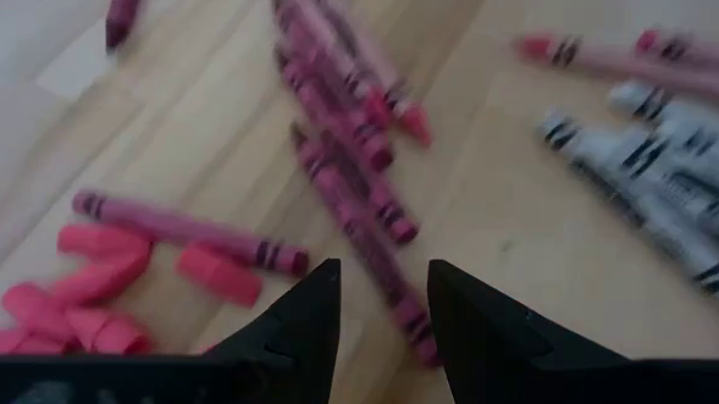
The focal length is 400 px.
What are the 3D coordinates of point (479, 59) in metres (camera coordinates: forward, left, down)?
(0.154, -0.046, -0.055)

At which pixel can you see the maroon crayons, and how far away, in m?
(348, 171), 0.129 m

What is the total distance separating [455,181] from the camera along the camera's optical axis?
13.3 cm

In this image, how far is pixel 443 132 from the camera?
0.463ft

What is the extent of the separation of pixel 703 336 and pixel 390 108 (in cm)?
11.7

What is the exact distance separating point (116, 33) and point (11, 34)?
0.047 metres

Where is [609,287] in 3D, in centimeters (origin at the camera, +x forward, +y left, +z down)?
(11.9, -7.5, 2.6)

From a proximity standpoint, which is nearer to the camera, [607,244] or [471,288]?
[471,288]

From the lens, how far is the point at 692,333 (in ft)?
0.374

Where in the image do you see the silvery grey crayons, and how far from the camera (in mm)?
(659,171), 130 mm

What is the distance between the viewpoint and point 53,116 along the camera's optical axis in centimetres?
14.4

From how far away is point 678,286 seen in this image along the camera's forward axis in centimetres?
11.9

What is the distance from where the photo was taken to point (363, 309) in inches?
4.59

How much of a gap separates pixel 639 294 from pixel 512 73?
0.087m

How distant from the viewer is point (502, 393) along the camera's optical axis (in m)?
0.067

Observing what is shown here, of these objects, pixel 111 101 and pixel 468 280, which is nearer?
pixel 468 280

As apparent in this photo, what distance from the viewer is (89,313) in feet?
0.355

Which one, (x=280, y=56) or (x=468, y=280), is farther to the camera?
(x=280, y=56)
